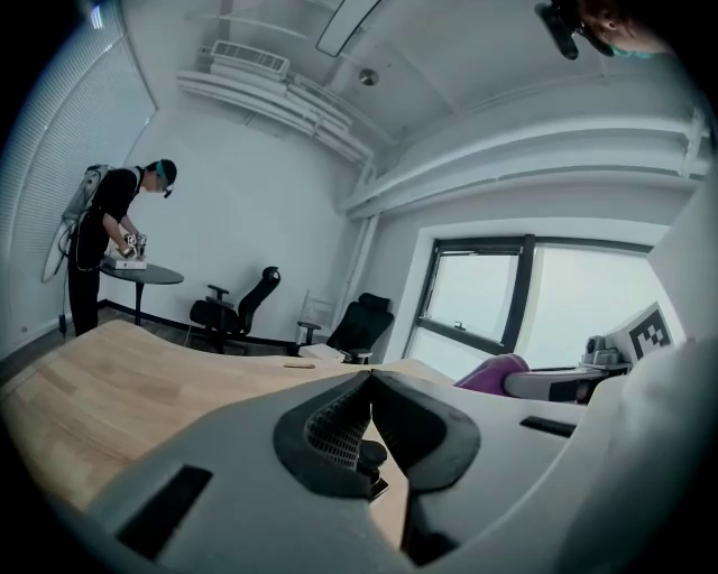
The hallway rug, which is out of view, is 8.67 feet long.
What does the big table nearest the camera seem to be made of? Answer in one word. Wood
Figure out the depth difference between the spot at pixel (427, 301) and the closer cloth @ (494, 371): 1.49 m
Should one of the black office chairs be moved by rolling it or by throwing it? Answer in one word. Rolling
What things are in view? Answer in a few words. Person, tables, office chairs, window, pipes, ceiling light
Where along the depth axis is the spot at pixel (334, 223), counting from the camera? 2.18 m
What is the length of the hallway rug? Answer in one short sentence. The hallway rug is 8.67 feet long.
